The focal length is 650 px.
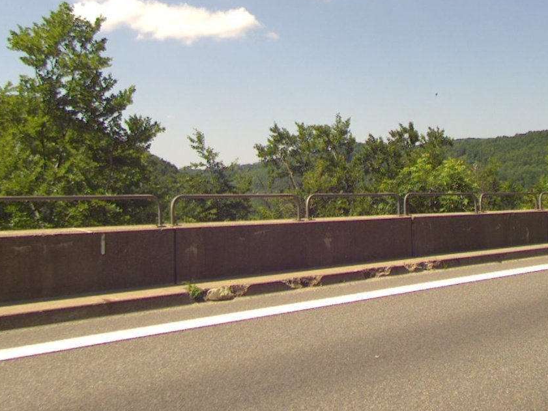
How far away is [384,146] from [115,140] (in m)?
9.58

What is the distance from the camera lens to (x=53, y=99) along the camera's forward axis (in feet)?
47.0

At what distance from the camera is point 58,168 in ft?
43.1

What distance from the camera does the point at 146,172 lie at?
1821 centimetres

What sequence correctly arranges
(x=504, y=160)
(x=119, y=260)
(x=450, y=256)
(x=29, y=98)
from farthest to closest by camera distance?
(x=504, y=160)
(x=29, y=98)
(x=450, y=256)
(x=119, y=260)

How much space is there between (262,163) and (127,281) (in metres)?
13.8

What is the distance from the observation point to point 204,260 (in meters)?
8.69

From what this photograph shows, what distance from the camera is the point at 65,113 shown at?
14.9 m

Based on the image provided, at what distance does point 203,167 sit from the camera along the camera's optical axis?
1787 centimetres

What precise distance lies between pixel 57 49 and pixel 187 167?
518 cm

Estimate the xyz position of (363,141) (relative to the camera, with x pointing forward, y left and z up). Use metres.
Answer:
(21.16, -2.94, 2.04)

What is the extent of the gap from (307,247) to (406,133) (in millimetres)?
13086

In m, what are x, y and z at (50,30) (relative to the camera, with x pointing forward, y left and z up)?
(13.19, 4.63, 3.49)

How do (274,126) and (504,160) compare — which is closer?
(274,126)

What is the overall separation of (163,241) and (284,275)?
1752 mm

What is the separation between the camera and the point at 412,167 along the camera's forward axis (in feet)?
62.8

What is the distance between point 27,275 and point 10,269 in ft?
0.64

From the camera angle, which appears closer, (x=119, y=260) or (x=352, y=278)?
(x=119, y=260)

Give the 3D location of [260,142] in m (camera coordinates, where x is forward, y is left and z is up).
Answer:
(22.98, 0.47, 2.17)

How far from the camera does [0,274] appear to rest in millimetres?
6953

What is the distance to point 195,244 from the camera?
8.55 metres

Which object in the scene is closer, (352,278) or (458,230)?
(352,278)

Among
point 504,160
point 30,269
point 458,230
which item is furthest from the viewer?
point 504,160
